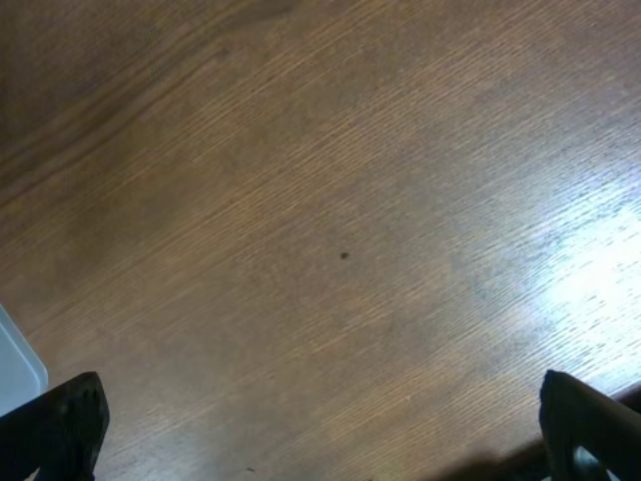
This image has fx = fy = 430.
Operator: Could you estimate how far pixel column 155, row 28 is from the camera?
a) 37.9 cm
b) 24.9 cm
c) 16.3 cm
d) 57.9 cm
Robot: b
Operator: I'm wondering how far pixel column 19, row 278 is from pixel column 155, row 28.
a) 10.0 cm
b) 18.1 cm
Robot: b
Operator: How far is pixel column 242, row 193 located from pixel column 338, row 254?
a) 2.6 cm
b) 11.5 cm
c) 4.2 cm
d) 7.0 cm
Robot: d
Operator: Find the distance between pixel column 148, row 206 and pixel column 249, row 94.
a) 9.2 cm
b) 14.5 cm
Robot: a
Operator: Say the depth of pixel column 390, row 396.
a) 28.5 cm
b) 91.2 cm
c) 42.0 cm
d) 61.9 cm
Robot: a
